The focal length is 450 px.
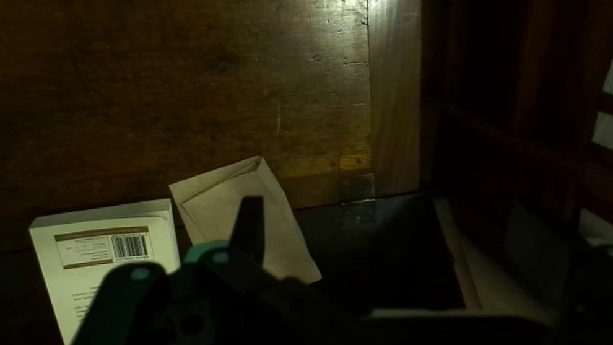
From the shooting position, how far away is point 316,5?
0.452m

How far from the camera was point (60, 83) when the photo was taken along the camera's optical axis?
1.372 feet

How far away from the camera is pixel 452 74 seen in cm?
128.6

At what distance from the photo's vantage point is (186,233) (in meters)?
0.492

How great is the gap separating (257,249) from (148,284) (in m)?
0.036

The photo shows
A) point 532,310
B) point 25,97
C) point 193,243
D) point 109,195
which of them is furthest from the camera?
point 532,310

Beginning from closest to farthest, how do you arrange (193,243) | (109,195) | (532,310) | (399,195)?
(109,195)
(193,243)
(399,195)
(532,310)

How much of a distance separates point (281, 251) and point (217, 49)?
0.769 feet

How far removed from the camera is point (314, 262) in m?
0.541

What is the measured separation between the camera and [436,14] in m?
1.296

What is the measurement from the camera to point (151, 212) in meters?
0.449

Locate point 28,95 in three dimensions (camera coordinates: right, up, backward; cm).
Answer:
(-25.6, 7.1, -41.5)

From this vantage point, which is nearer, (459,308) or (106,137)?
(106,137)

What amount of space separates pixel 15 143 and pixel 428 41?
115.7cm

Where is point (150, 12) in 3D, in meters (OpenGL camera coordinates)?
(-0.144, 0.149, -0.417)

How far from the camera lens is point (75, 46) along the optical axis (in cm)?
41.1

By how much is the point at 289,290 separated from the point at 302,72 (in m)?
0.397

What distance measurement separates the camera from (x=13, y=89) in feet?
1.346

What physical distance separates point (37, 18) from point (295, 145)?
10.54 inches

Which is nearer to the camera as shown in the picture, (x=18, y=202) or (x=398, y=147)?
(x=18, y=202)

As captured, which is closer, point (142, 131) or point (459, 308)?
point (142, 131)

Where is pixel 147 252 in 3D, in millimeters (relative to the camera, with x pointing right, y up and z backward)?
(-159, -80, -456)

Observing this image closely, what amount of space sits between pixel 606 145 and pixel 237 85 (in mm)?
793
